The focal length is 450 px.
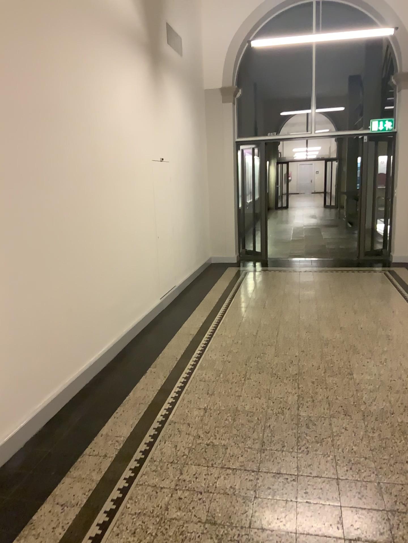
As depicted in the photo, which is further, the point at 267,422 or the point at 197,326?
the point at 197,326

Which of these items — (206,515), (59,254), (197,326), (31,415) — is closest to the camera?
(206,515)

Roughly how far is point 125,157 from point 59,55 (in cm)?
134

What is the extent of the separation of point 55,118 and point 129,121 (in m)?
1.54

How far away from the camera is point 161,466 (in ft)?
7.94

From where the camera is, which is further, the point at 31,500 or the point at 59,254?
the point at 59,254

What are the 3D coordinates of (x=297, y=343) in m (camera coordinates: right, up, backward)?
(0.86, -0.71, -4.11)

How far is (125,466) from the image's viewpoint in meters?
2.43

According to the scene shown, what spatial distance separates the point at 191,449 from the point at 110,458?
451mm

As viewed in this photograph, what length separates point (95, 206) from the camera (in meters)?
3.68

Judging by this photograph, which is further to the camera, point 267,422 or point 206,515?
point 267,422

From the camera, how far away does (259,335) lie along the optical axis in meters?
4.35

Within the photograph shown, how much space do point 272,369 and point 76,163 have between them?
7.15 feet

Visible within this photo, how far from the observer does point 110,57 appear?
13.1 feet

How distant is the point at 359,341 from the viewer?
13.4 feet

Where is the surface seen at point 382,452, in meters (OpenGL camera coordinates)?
(0.98, -1.02, -2.48)

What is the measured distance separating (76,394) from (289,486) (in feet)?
5.59

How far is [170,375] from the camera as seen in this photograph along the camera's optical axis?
3.54 metres

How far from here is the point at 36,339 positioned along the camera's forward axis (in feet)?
9.37

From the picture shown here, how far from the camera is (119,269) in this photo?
4191 millimetres

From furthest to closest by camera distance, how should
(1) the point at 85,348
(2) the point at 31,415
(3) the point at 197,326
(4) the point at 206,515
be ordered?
(3) the point at 197,326 > (1) the point at 85,348 > (2) the point at 31,415 > (4) the point at 206,515

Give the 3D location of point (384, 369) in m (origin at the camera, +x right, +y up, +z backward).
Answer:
(1.41, -0.80, -3.51)

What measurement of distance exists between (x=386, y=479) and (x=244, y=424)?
2.82 ft
